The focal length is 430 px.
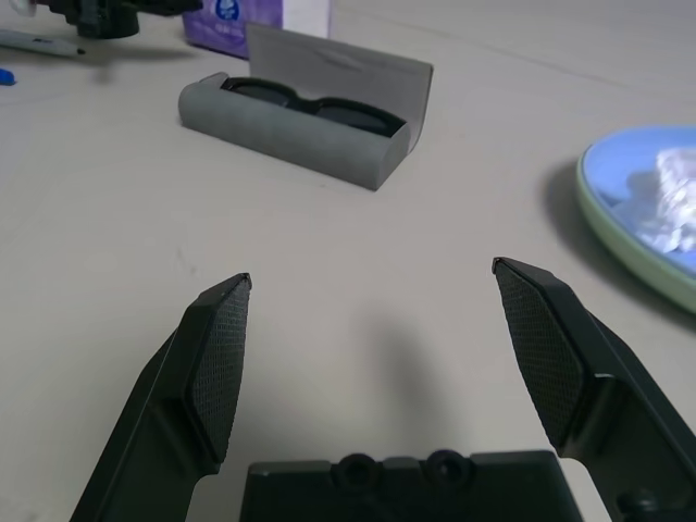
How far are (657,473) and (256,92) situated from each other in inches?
12.07

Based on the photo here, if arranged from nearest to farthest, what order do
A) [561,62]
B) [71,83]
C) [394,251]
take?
[394,251], [71,83], [561,62]

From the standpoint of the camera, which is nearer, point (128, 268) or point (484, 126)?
point (128, 268)

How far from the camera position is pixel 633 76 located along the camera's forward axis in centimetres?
54.9

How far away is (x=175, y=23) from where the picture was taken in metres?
0.487

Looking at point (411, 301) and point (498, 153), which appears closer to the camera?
point (411, 301)

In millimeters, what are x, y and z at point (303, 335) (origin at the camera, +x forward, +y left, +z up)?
(202, 18, -35)

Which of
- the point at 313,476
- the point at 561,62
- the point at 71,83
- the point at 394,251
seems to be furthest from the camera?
the point at 561,62

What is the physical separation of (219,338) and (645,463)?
0.279 ft

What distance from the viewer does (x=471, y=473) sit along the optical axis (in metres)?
0.061

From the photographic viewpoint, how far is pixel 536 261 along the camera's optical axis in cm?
26.3

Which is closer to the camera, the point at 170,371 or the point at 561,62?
the point at 170,371

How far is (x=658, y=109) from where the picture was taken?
1.566ft

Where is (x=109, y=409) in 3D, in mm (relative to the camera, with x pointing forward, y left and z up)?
(165, 91, -58)

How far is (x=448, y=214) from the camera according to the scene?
0.939ft

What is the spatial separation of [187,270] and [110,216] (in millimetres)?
63

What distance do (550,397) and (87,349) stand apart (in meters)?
0.179

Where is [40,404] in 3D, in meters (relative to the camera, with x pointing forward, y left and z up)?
(0.163, 0.117, -0.055)

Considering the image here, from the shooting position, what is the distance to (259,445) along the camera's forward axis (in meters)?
0.163

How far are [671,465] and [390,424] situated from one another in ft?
0.397

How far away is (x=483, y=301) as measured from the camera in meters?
0.233

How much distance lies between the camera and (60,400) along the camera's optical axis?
0.164 m

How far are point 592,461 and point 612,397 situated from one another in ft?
0.058
